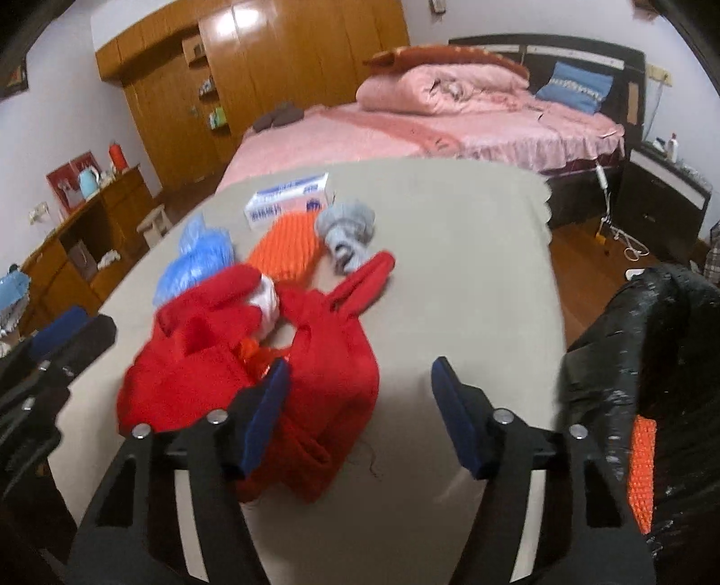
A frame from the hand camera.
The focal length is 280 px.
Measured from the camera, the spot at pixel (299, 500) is 11 cm away.
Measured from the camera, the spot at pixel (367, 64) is 99 cm away.
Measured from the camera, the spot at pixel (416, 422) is 13 cm away.
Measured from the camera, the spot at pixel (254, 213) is 30 cm away.
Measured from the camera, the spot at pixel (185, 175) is 287 cm away.
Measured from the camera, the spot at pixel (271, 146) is 97 cm away.
